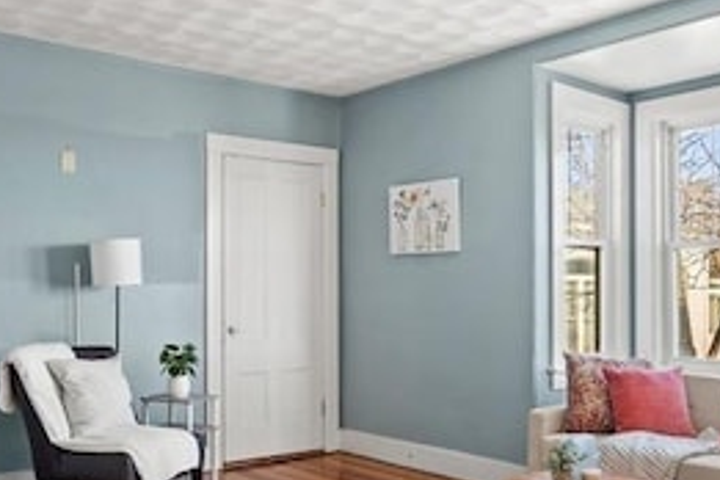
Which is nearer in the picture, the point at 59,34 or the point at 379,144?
the point at 59,34

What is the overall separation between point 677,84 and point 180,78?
124 inches

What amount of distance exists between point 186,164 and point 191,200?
23 centimetres

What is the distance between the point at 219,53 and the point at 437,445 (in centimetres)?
281

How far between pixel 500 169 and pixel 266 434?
2397 mm

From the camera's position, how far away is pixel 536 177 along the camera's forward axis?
5.02m

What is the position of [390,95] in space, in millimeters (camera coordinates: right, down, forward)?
(210, -1000, 6010)

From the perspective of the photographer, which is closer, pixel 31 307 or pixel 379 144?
pixel 31 307

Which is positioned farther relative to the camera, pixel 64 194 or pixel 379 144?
pixel 379 144

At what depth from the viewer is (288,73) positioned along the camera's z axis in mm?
5697

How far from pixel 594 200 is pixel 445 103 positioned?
1.15m

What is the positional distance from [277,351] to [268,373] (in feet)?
0.54

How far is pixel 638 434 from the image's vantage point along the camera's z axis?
4141mm

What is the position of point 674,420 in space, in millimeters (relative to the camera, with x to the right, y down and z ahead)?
(1584, 915, 4250)

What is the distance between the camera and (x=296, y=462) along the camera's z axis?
19.0 feet

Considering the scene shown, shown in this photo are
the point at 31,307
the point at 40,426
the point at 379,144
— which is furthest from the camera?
the point at 379,144

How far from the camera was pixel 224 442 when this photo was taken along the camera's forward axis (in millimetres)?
5628

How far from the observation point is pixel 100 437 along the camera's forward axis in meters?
4.15

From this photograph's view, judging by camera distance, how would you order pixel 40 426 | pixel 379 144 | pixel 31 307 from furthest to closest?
pixel 379 144
pixel 31 307
pixel 40 426

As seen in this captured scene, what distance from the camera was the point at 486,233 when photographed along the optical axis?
526 cm

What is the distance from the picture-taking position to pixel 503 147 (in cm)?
521

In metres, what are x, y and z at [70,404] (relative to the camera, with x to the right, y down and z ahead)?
(-1.47, 0.84, 4.28)

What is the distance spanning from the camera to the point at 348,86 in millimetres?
6100
